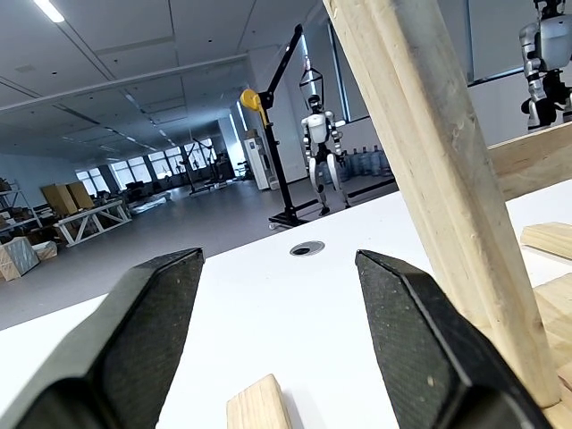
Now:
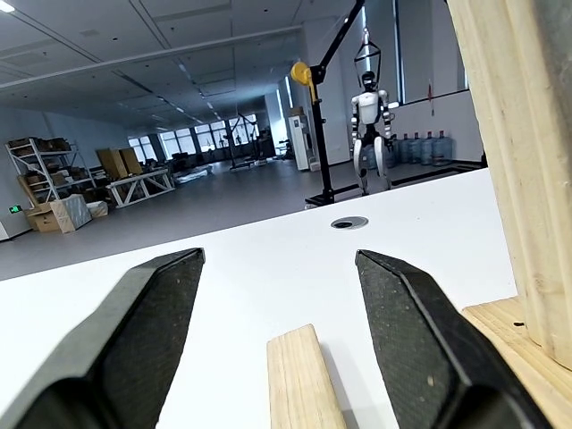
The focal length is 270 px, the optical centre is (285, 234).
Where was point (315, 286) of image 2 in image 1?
[277, 324]
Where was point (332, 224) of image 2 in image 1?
[291, 252]
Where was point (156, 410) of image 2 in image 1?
on the gripper
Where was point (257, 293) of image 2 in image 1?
[218, 340]
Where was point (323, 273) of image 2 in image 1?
[284, 309]
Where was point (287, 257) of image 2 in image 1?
[248, 294]
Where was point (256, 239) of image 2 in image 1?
[215, 277]
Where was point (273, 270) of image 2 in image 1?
[234, 311]
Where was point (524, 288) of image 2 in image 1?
hidden
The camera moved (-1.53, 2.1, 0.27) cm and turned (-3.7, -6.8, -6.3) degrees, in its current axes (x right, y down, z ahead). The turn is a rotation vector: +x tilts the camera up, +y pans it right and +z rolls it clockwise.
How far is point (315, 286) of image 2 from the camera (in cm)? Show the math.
Match in image 1: (277, 324)
Lens distortion: small
With the camera's turn undone = (277, 324) rotated by (3.7, 6.8, 6.3) degrees = (300, 305)
Disparity in y = 305 - 286 = 19 px
Pixels from centre = 305 - 234 = 71 px
Depth = (focal length * move down - pixels from centre * move ahead) / disparity = (270 * 2.1 - 71 * 0.27) / 19 = (567 - 19.17) / 19 = 547.83 / 19 = 28.8 cm
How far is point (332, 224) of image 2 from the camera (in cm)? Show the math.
Match in image 1: (291, 252)
Lens distortion: small
With the camera's turn undone = (291, 252) rotated by (3.7, 6.8, 6.3) degrees = (322, 237)
Disparity in y = 237 - 224 = 13 px
Pixels from centre = 237 - 234 = 3 px
Depth = (focal length * move down - pixels from centre * move ahead) / disparity = (270 * 2.1 - 3 * 0.27) / 13 = (567 - 0.81) / 13 = 566.19 / 13 = 43.6 cm
